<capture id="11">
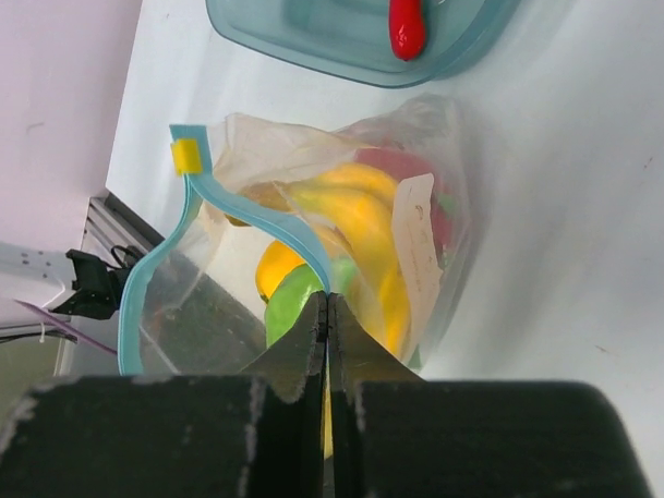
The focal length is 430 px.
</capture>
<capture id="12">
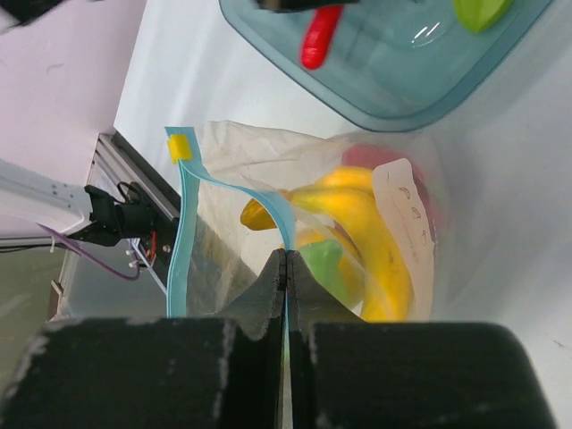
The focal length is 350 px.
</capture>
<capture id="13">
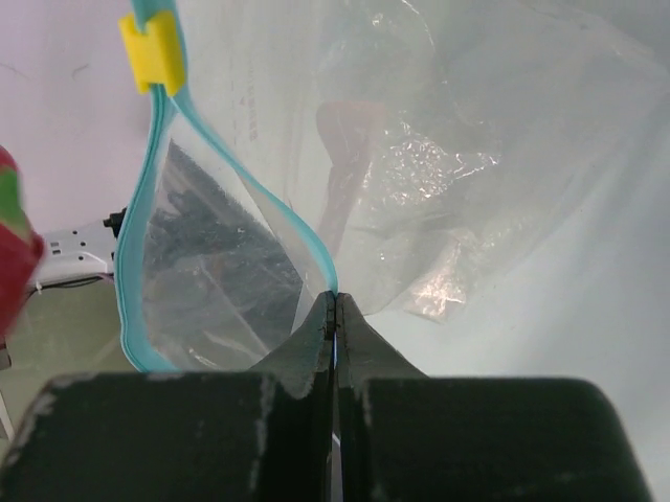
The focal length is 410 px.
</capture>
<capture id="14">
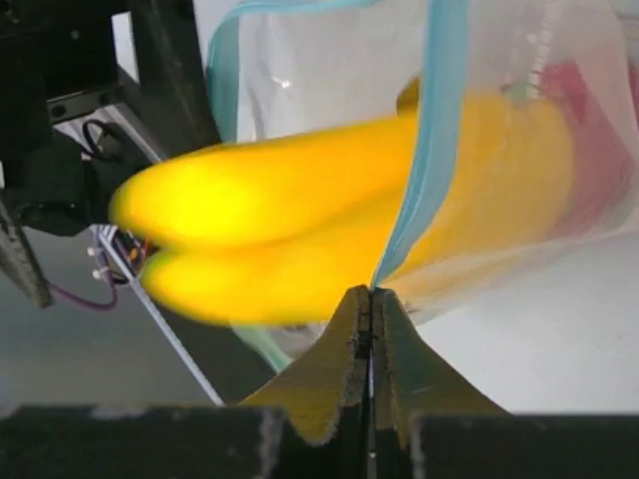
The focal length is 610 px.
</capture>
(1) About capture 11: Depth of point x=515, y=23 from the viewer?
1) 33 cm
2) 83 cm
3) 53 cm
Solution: 1
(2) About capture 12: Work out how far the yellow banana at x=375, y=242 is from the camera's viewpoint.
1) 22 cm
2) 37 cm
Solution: 1
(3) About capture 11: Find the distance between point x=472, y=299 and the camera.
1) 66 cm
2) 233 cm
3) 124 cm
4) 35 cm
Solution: 4
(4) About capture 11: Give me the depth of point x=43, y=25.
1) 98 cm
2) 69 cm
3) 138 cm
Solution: 2
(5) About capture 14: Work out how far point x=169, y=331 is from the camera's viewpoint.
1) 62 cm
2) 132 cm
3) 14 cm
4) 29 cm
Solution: 1
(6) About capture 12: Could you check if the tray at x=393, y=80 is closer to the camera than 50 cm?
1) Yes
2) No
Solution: 1
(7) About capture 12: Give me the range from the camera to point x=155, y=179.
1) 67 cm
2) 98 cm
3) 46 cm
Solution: 1
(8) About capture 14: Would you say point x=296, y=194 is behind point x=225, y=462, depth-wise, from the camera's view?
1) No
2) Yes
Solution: 2
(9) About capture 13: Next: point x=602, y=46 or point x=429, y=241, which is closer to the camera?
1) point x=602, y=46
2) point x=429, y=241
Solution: 1
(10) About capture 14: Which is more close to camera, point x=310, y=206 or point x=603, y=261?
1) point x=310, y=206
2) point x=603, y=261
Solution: 1
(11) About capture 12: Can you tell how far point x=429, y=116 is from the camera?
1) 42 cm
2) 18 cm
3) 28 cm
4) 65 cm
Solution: 3
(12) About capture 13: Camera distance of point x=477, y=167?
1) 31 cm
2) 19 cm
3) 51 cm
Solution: 1
